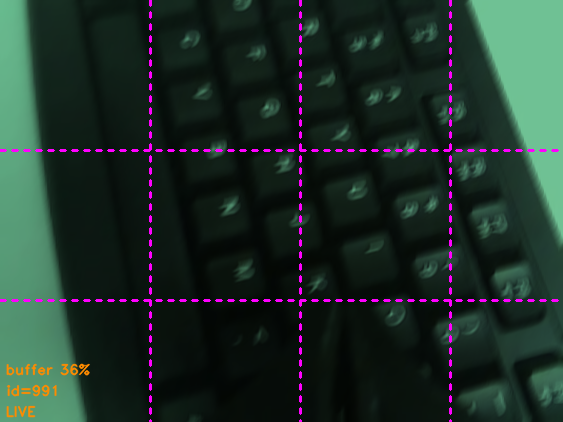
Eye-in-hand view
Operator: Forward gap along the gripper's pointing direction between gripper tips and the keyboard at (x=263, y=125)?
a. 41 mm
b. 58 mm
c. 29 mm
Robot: b.
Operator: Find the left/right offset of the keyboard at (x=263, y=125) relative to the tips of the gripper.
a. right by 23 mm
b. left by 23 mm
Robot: b.
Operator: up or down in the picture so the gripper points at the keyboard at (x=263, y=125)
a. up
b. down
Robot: a.
